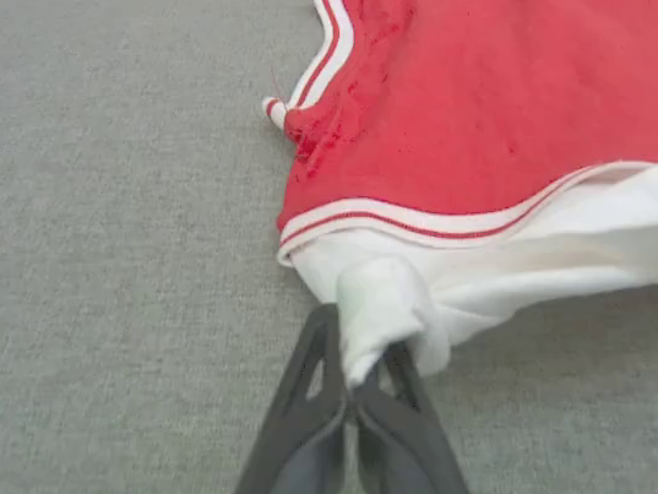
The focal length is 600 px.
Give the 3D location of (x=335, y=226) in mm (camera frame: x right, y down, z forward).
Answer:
(1, -7, 191)

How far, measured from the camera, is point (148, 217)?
0.226 m

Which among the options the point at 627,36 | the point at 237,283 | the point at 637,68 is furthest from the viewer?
the point at 627,36

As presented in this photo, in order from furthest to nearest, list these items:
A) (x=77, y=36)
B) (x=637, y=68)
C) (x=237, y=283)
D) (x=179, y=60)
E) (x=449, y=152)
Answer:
(x=77, y=36)
(x=179, y=60)
(x=637, y=68)
(x=449, y=152)
(x=237, y=283)

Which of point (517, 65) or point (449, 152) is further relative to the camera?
point (517, 65)

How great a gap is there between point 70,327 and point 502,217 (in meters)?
0.140

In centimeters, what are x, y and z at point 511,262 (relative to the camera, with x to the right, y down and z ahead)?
(4.4, 0.4, 14.6)

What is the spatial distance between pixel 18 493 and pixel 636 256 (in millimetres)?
167

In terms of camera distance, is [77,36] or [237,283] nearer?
[237,283]

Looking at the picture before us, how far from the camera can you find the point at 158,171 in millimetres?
247

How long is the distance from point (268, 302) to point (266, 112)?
11.0 centimetres

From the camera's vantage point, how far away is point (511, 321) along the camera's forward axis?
0.188 metres

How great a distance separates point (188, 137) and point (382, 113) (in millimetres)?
86

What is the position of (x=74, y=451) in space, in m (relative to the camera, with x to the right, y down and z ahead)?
(-0.070, 0.056, 0.159)

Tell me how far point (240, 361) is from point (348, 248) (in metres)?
0.047

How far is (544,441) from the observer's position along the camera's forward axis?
16.1 centimetres

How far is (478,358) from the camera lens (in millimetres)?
180

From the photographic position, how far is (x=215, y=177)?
0.243 meters

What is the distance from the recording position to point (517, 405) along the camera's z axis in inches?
6.66

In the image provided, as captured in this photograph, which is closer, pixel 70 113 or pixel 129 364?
pixel 129 364

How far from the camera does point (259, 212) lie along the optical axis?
0.737 ft

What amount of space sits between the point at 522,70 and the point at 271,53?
13.1 centimetres

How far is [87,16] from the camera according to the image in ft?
1.275
